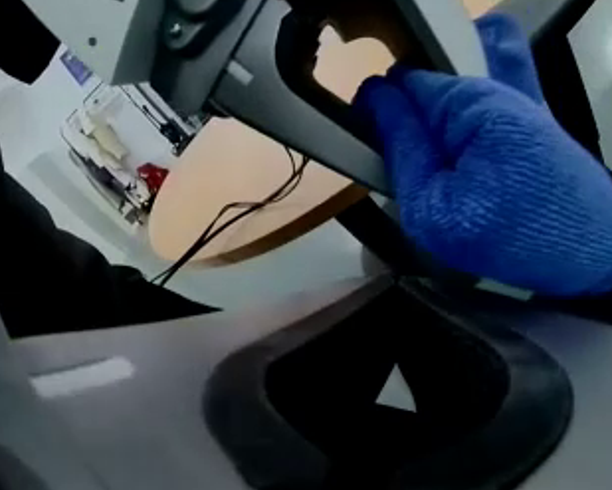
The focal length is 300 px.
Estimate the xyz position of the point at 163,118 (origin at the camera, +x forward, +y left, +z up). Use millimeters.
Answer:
(3649, 1903, 1457)

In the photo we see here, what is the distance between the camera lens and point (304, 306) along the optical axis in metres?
0.08

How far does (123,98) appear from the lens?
3422 mm

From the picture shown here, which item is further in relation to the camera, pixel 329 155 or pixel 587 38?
pixel 587 38

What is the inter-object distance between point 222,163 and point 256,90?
495mm

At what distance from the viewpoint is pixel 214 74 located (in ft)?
0.38

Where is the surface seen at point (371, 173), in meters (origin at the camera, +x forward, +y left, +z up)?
(0.116, -0.025, 0.028)

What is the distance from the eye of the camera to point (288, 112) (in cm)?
11.6

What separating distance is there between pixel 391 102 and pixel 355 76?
397 millimetres

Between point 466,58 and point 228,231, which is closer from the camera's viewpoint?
point 466,58

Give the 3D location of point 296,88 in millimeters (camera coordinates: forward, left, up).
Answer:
(115, 7, 63)

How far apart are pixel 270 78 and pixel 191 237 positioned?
0.40 metres

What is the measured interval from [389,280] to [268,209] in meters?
0.30

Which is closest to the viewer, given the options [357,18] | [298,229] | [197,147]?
[357,18]

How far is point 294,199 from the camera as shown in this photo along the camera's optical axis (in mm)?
346

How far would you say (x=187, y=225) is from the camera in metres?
0.51

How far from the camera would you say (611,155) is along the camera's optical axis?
682mm

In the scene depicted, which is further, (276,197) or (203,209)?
(203,209)

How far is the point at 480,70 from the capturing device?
87 mm

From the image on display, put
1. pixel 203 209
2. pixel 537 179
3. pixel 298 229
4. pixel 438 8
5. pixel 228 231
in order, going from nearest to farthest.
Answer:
pixel 537 179 < pixel 438 8 < pixel 298 229 < pixel 228 231 < pixel 203 209

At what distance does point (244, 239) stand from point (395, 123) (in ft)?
0.95

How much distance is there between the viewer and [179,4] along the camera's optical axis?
0.10 m

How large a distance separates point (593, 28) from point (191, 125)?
4344 millimetres
